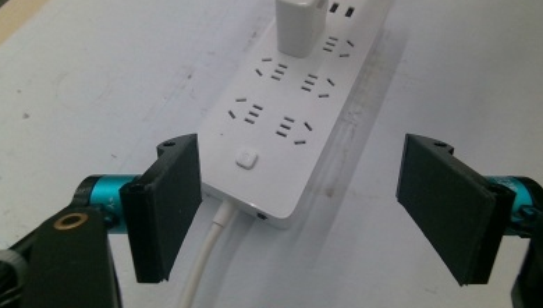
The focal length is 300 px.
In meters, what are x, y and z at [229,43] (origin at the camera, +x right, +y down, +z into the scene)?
(-0.041, -0.106, 0.290)

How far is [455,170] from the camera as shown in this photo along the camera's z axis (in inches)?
3.18

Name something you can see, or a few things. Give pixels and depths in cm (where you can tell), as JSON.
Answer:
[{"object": "charger", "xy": [300, 18], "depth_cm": 20.7}, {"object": "white cable", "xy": [205, 261]}, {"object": "power strip", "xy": [294, 102], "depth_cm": 21.7}]

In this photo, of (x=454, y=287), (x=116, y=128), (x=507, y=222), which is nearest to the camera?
(x=507, y=222)

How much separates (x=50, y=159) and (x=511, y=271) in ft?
1.112

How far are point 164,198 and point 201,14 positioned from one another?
28.5cm

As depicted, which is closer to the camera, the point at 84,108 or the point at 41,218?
the point at 41,218

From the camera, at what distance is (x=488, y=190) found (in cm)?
7.2

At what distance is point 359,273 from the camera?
0.619 ft

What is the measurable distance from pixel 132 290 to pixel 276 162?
0.405ft

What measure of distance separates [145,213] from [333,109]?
0.165m

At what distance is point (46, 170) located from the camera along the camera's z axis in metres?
0.239

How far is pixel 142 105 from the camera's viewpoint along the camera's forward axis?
262 mm

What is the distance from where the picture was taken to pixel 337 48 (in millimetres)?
239

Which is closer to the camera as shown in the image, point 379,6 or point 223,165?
point 223,165

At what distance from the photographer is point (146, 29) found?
0.306 m

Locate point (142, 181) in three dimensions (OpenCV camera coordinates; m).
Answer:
(-0.032, 0.007, 0.075)

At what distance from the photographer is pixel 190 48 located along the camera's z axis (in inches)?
11.42
